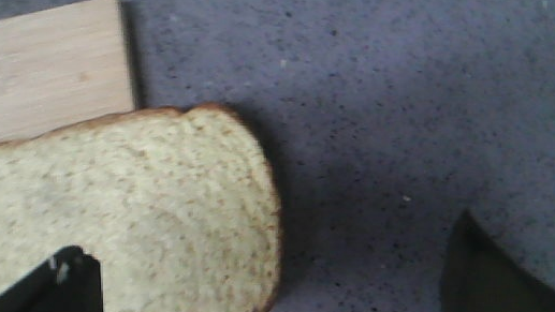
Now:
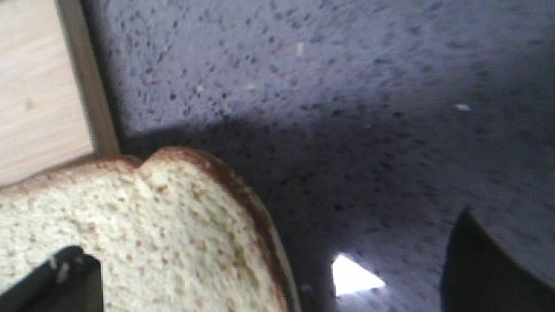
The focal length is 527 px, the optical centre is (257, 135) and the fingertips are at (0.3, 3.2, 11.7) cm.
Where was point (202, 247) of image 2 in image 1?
[225, 166]
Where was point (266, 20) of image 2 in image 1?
[262, 44]
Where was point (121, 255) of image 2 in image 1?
[165, 172]
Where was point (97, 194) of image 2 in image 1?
[152, 130]
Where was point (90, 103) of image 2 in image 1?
[132, 81]
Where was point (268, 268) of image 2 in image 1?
[270, 179]
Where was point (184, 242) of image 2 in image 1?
[213, 163]
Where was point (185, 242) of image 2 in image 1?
[214, 163]
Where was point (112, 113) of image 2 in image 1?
[139, 94]
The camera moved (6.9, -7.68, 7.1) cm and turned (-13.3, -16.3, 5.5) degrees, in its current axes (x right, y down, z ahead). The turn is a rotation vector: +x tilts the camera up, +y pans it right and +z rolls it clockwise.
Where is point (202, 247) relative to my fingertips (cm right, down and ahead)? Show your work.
Match in image 1: (225, 166)
Lens distortion: small
With the camera's turn undone = (225, 166) rotated by (13.3, 16.3, -5.5) degrees = (375, 37)
Disparity in y = 37 - 247 = -210 px
Pixels from centre = 37 - 135 = -98 px
Depth = (focal length * move down - pixels from centre * move ahead) / disparity = (527 * (-7.68) - (-98) * 7.1) / (-210) = (-4047.36 - (-695.8)) / (-210) = -3351.56 / (-210) = 16.0 cm
Right of the camera = (x - centre x) * depth / focal length = (202 - 257) * 16.0 / 527 = -1.7 cm
Down from the camera = (y - centre y) * depth / focal length = (247 - 135) * 16.0 / 527 = 3.4 cm
Offset = (right, down, depth) - fingertips = (-1.7, 3.4, 16.0) - (0.3, 3.2, 11.7) = (-2.0, 0.2, 4.3) cm
If I closed now, would that point be between the fingertips? no
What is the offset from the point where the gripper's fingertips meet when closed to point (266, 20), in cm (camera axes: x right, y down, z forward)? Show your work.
Match in image 1: (262, 44)
Lens distortion: small
With the camera's turn undone = (262, 44) rotated by (13.3, 16.3, -5.5) degrees = (407, -106)
Disparity in x = 407 - 266 = 141 px
Pixels from centre = 407 - 257 = 150 px
Depth = (focal length * move right - pixels from centre * move ahead) / disparity = (527 * 6.9 - 150 * 7.1) / 141 = (3636.3 - 1065) / 141 = 2571.3 / 141 = 18.2 cm
Right of the camera = (x - centre x) * depth / focal length = (266 - 257) * 18.2 / 527 = 0.3 cm
Down from the camera = (y - centre y) * depth / focal length = (20 - 135) * 18.2 / 527 = -4.0 cm
Offset = (right, down, depth) - fingertips = (0.3, -4.0, 18.2) - (0.3, 3.2, 11.7) = (0.0, -7.2, 6.5) cm
If I closed now, would that point be between the fingertips? no
